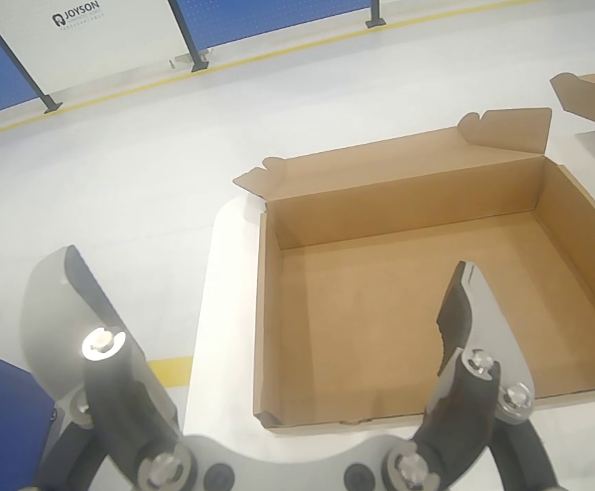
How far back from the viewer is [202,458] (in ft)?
0.207

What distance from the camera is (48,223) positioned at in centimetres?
191.4

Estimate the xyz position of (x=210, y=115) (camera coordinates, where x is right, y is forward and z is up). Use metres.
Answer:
(-0.614, 2.341, 0.919)

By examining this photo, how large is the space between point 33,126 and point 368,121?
3100 mm

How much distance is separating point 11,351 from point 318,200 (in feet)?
5.472

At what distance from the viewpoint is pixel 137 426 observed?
0.068 m

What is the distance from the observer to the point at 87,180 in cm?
213.9

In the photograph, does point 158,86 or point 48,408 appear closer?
point 48,408

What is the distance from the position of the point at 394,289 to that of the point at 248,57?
3.057m

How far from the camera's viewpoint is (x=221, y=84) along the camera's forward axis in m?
2.644

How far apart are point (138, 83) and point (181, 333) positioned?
273.1 centimetres

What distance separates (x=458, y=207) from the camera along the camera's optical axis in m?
0.386

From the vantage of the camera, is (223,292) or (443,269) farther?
(223,292)

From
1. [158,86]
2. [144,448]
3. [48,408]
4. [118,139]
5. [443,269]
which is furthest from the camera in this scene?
[158,86]

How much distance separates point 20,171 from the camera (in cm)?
244.9

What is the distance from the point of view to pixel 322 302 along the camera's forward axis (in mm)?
360

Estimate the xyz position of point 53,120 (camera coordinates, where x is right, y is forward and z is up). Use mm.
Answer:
(-2259, 2971, 1158)

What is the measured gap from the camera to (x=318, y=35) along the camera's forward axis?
9.224 feet

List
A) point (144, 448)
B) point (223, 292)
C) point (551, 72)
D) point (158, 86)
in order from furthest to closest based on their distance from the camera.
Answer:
point (158, 86), point (551, 72), point (223, 292), point (144, 448)

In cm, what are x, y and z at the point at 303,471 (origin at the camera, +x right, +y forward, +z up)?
(0.1, 6.0, -4.2)

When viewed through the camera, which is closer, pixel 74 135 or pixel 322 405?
pixel 322 405

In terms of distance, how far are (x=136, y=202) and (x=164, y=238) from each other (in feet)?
1.362

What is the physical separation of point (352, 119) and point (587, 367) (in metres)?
1.825
